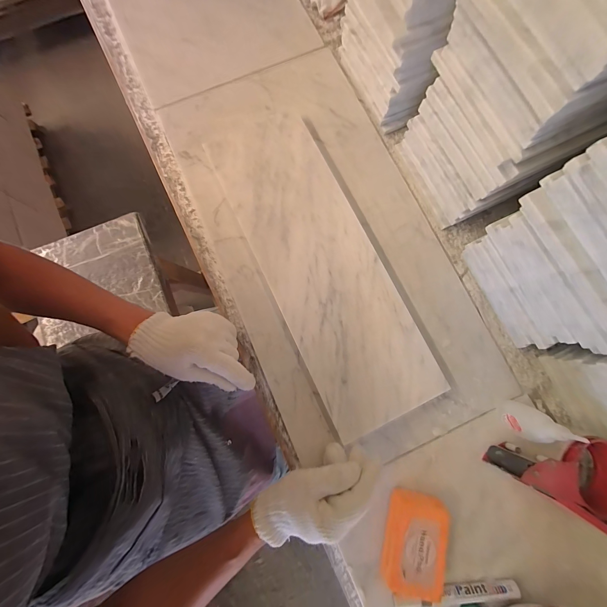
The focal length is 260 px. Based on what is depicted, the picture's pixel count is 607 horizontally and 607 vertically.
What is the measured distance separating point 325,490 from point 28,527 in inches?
9.25

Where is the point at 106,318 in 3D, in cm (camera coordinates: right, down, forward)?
(-22.4, 1.7, 30.1)

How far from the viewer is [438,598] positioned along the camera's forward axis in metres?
0.292

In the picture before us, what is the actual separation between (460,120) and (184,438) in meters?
0.558

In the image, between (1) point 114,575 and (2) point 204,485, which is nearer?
(1) point 114,575

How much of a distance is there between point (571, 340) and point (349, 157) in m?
0.367

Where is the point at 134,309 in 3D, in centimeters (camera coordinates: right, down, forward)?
(-20.1, 0.8, 31.5)

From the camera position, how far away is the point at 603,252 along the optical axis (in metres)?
0.228

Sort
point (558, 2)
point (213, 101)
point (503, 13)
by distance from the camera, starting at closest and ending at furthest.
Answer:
point (558, 2), point (503, 13), point (213, 101)

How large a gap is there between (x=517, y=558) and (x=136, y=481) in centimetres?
46.3

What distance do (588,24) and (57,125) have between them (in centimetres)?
205.8

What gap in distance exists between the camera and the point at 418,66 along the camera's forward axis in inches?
13.44

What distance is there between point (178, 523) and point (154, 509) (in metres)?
0.119

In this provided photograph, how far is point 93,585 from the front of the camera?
12.16 inches

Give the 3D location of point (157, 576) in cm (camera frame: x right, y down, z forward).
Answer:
(-15.2, 28.5, 27.6)

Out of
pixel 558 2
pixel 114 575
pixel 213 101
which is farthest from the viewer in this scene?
pixel 213 101

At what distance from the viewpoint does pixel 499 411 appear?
0.347m

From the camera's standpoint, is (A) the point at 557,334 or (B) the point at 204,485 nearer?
(A) the point at 557,334

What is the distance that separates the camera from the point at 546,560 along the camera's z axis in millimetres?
316

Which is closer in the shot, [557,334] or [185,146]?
[557,334]

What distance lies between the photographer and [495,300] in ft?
1.245

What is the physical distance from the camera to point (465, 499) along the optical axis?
0.330 meters

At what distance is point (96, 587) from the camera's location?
31.4 cm
